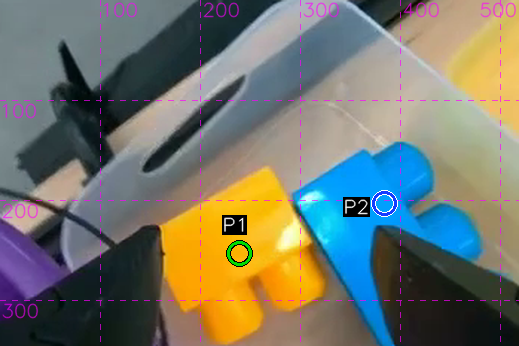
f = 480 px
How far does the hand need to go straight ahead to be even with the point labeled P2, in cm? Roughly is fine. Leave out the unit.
8

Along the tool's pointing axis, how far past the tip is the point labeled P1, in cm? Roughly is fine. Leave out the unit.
8

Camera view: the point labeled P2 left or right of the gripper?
right

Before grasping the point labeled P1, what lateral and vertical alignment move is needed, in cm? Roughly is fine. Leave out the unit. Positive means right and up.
[-1, -5]

